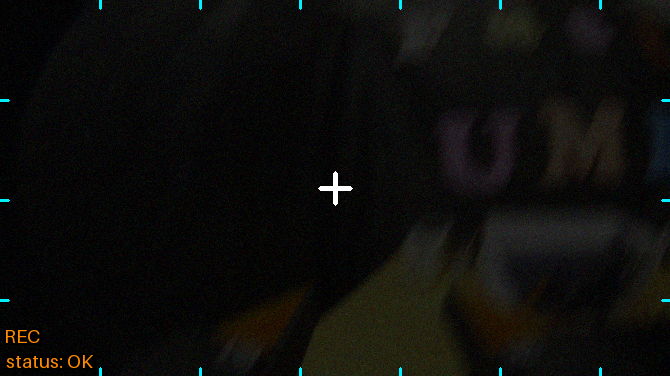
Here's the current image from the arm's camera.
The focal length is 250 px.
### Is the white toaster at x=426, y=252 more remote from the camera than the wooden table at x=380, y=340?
Yes

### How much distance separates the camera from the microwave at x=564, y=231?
From the viewpoint of this photo, the microwave at x=564, y=231 is 340 mm away.

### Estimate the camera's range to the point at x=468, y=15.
The point at x=468, y=15 has a depth from the camera of 703 mm.

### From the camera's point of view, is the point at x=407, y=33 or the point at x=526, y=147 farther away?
Between the point at x=526, y=147 and the point at x=407, y=33, the one lying at greater depth is the point at x=407, y=33.

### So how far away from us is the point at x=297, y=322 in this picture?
From where the picture was taken, the point at x=297, y=322 is about 108 mm away.

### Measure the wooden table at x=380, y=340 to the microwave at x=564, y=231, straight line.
As the crow flies, the wooden table at x=380, y=340 to the microwave at x=564, y=231 is 477 mm.

